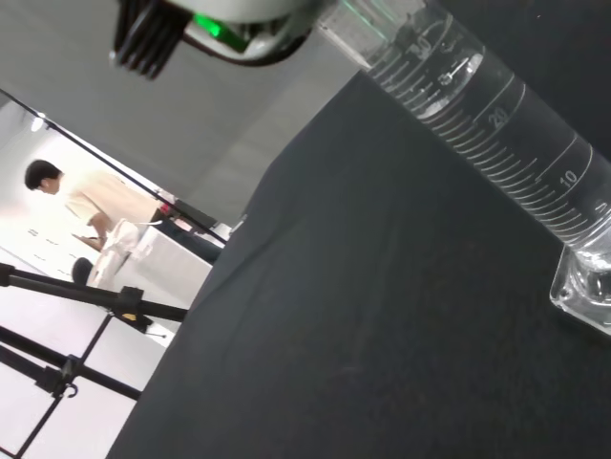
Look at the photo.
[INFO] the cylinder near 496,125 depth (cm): 16
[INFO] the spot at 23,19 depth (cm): 175
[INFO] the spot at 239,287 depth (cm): 64
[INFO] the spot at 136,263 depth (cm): 266
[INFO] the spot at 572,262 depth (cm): 20
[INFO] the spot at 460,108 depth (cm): 16
